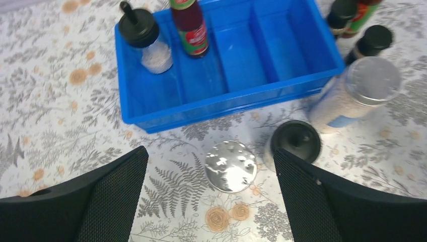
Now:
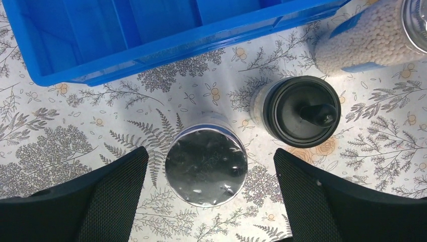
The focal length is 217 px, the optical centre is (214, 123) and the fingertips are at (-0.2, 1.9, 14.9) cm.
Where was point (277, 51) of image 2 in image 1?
[282, 115]
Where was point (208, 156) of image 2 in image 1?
[230, 156]
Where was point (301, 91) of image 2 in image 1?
[292, 128]
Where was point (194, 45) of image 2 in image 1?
[223, 107]
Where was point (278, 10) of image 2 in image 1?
[277, 85]
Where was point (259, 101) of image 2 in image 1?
[268, 145]
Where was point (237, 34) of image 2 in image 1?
[253, 102]
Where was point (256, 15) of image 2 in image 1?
[263, 87]
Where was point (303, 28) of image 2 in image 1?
[299, 100]
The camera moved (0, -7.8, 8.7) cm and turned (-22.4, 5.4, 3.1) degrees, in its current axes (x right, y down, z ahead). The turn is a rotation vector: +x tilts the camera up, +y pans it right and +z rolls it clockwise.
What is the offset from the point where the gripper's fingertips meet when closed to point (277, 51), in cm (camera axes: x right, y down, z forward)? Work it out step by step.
In image 1: (282, 115)
Lens distortion: small
Without the rotation = (282, 115) rotated by (22.4, -5.4, -3.1) degrees = (262, 22)
Shift in y = 22 − 51 = -29 px
Pixels from centre = 22 − 123 = -101 px
Depth = (focal length × move down − pixels from centre × move ahead) / shift = (217 × (-7.8) − (-101) × 8.7) / (-29) = (-1692.6 − (-878.7)) / (-29) = -813.9 / (-29) = 28.1 cm
Right of the camera = (x − centre x) × depth / focal length = (277 − 214) × 28.1 / 217 = 8.2 cm
Down from the camera = (y − centre y) × depth / focal length = (51 − 123) × 28.1 / 217 = -9.3 cm
Offset = (right, down, depth) − fingertips = (8.2, -9.3, 28.1) − (-0.2, 1.9, 14.9) = (8.4, -11.2, 13.2) cm
Is that point where the fingertips would close? no
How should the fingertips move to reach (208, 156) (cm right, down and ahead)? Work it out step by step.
In image 1: (230, 156)
Lens distortion: small
Without the rotation = (230, 156) rotated by (22.4, -5.4, -3.1) degrees = (209, 70)
Shift in y = 70 − 156 = -86 px
Pixels from centre = 70 − 123 = -53 px
Depth = (focal length × move down − pixels from centre × move ahead) / shift = (217 × (-7.8) − (-53) × 8.7) / (-86) = (-1692.6 − (-461.1)) / (-86) = -1231.5 / (-86) = 14.3 cm
Right of the camera = (x − centre x) × depth / focal length = (208 − 214) × 14.3 / 217 = -0.4 cm
Down from the camera = (y − centre y) × depth / focal length = (156 − 123) × 14.3 / 217 = 2.2 cm
Offset = (right, down, depth) − fingertips = (-0.4, 2.2, 14.3) − (-0.2, 1.9, 14.9) = (-0.2, 0.3, -0.6) cm
Is that point where the fingertips would close? yes
